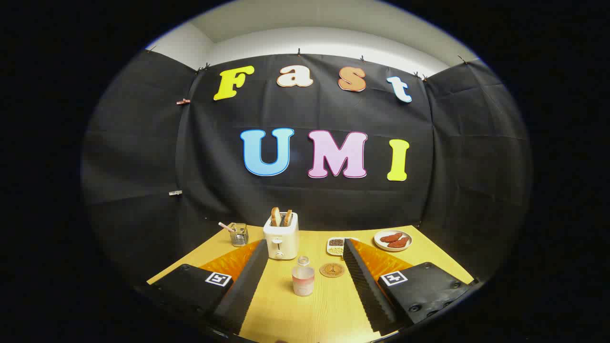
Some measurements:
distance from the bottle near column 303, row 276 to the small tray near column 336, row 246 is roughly 0.342 meters
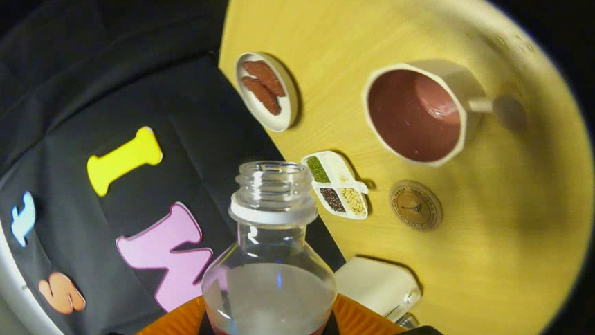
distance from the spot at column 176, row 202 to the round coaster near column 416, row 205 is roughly 0.630 meters
